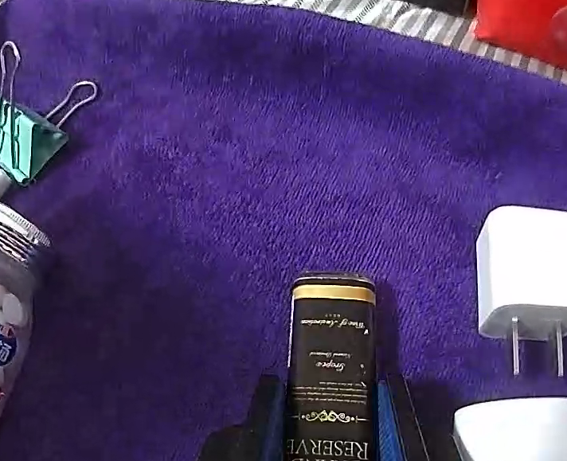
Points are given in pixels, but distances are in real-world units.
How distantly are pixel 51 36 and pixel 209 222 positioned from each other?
5.28 inches

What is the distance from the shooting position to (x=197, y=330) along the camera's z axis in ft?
0.462

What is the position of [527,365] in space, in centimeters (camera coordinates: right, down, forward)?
(6.7, 3.7, 12.0)

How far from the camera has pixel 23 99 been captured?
0.677ft

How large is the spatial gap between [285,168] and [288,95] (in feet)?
0.095

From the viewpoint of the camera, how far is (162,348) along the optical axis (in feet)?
0.457

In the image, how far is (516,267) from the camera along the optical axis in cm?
11.1

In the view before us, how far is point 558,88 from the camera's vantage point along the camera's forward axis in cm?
12.9

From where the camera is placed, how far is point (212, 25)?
6.75 inches

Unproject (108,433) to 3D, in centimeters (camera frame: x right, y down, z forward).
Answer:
(-5.2, 5.8, 12.8)

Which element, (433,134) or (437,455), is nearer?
(437,455)

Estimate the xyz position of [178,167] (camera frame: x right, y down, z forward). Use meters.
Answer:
(-0.038, -0.023, 0.173)

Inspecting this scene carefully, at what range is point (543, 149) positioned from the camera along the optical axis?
0.137 metres

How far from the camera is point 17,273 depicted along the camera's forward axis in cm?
13.5

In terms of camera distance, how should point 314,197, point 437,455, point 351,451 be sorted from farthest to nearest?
point 314,197 → point 351,451 → point 437,455

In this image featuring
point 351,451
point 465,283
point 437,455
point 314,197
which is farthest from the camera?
point 314,197

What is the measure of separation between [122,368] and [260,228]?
6.1 centimetres

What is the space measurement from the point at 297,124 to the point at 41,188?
0.104 meters

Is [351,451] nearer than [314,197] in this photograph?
Yes

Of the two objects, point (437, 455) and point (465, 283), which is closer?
point (437, 455)

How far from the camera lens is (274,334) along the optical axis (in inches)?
5.39

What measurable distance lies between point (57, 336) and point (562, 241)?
0.153 m

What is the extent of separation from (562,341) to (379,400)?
59mm
